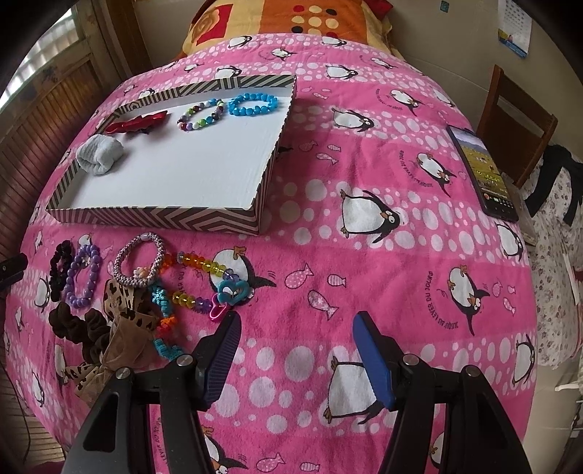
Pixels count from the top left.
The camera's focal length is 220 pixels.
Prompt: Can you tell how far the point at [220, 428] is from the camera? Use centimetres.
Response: 11.6 cm

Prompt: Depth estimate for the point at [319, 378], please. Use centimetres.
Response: 13.1 cm

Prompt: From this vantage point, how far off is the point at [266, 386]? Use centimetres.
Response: 13.0 cm

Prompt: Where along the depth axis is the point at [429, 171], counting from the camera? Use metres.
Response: 0.200 m

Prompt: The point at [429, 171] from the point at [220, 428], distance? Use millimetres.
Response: 303 mm

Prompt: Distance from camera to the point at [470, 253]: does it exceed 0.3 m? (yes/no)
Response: No

